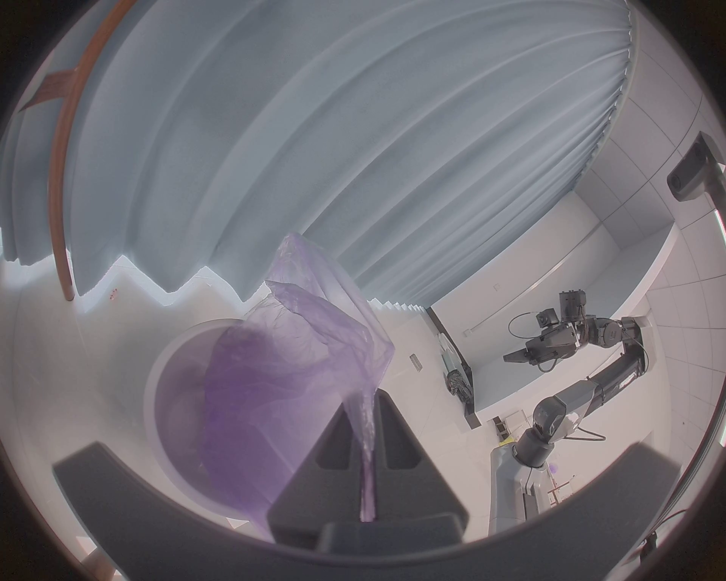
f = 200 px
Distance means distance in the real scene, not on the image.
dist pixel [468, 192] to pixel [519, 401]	1.516 meters
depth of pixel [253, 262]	0.415 meters
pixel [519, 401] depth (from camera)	1.115 meters
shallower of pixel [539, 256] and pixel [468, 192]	pixel [468, 192]
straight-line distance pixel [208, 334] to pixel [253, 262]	0.265 meters
